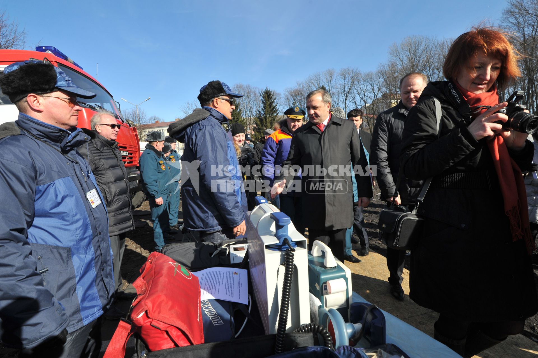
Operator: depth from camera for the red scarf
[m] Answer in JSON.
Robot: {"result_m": 1.21}
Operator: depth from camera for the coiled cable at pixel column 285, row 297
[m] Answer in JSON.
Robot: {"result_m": 0.91}
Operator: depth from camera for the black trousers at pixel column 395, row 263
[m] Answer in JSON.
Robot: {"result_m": 2.42}
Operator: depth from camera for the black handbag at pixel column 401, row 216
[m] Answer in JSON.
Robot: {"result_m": 1.32}
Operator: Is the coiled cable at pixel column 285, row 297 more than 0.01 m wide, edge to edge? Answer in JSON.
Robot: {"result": true}
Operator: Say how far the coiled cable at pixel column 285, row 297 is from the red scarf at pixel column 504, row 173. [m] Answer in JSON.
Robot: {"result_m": 0.96}
